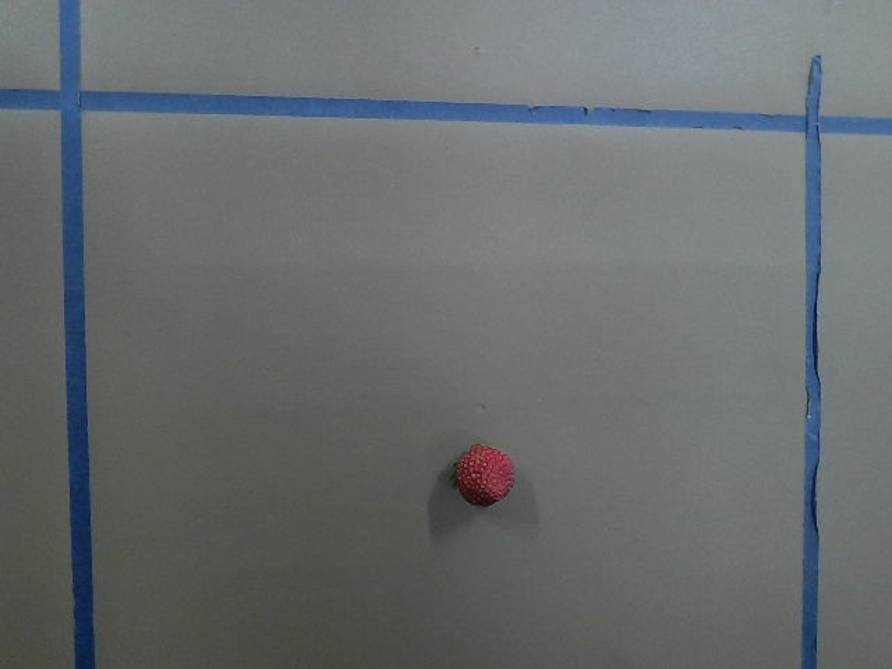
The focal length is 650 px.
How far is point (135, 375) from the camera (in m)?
0.33
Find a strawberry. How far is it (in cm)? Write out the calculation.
Location: (484, 470)
Edge pixels: (463, 454), (505, 496)
Span in the image = √((505 − 463)² + (496 − 454)²) = 59 px
True span ≈ 3.0 cm
Distance = focal length × true span / span in the image = 650 × 3.0 / 59 = 33.1 cm
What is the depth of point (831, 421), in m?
0.38
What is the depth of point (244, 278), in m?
0.33
